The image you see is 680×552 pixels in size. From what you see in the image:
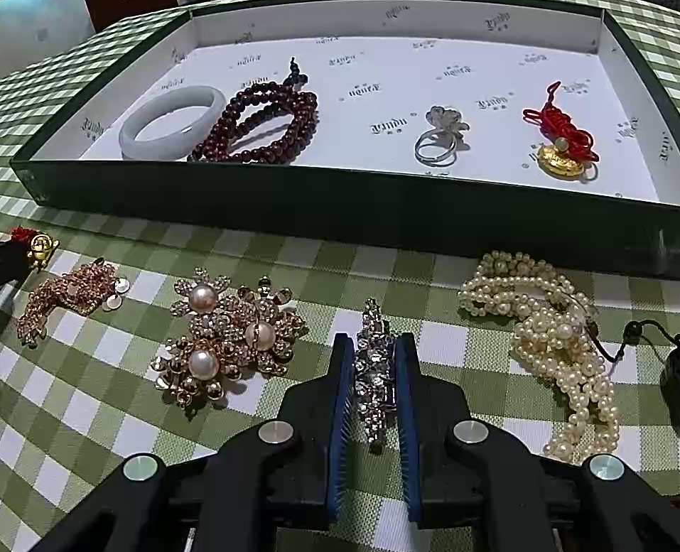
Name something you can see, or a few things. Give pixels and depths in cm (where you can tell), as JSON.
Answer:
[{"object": "tray", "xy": [347, 216], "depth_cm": 15.2}, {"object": "pearl flower brooch", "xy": [226, 340], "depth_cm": 13.2}, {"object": "silver rhinestone brooch", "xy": [373, 372], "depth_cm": 12.5}, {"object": "white jade bangle", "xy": [173, 121]}, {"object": "pearl necklace", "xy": [560, 344]}, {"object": "silver ring", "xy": [439, 136]}]

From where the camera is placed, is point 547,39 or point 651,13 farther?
point 651,13

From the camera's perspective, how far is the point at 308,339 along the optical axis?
141 mm

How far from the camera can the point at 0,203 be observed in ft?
0.762

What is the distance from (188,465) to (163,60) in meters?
0.318

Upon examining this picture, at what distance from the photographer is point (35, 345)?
0.153 m

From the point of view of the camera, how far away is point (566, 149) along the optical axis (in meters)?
0.167

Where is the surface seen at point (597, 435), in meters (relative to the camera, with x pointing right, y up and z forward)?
(0.070, -0.046, 0.101)

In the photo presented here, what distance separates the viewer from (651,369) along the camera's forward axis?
113 mm

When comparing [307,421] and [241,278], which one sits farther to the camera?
[241,278]

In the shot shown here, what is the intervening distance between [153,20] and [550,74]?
17.87 inches

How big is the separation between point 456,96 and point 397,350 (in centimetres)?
16.3

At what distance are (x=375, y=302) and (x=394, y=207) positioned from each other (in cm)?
3.2

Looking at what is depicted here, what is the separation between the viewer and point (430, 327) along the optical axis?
5.41 inches

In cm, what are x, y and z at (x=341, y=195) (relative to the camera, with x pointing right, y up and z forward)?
(0.0, 2.7, 14.3)

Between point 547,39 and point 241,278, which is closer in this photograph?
point 241,278

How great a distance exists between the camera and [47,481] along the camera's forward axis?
0.380 feet

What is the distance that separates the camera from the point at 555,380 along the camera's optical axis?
4.55 inches
